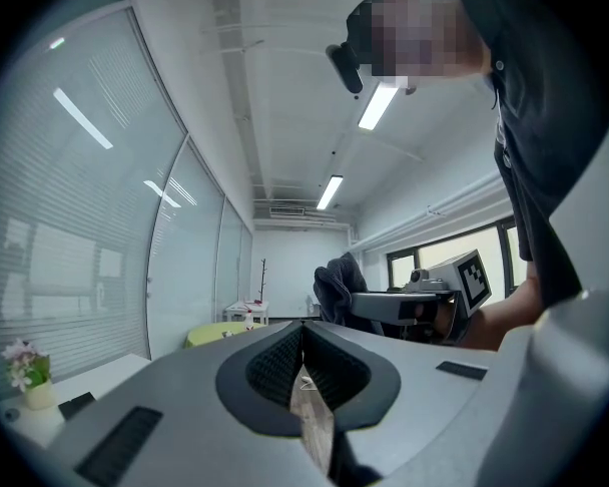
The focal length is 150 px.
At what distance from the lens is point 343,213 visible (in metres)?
4.210

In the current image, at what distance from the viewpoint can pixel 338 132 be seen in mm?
2099

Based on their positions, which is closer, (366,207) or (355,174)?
(355,174)

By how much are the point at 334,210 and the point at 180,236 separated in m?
3.738

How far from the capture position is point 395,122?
1680mm

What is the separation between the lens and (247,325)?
1.088 m

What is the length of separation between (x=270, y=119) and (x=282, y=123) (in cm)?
19.0

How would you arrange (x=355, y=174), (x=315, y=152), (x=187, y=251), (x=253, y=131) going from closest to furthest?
(x=187, y=251) < (x=253, y=131) < (x=315, y=152) < (x=355, y=174)

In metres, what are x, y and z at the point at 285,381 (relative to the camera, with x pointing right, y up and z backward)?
(-0.011, -0.086, -0.074)

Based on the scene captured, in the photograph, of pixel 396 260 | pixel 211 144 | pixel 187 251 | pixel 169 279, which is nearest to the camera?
pixel 169 279

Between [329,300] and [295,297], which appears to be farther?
[295,297]

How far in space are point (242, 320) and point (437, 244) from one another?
3568 mm

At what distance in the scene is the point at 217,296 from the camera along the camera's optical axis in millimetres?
1724

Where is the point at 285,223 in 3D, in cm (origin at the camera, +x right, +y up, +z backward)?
(-48.7, 51.6, -394.8)

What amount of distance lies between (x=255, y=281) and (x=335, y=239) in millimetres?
2473

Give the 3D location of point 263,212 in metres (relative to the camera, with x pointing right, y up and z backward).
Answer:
(-1.075, 0.816, -3.907)

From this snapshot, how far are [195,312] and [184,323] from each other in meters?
0.201

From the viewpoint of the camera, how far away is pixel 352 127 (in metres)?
1.915

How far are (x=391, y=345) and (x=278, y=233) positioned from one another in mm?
4148

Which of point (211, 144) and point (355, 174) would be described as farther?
point (355, 174)

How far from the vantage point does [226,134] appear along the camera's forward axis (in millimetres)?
1662

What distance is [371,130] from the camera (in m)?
1.885

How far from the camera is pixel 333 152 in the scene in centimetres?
251.3
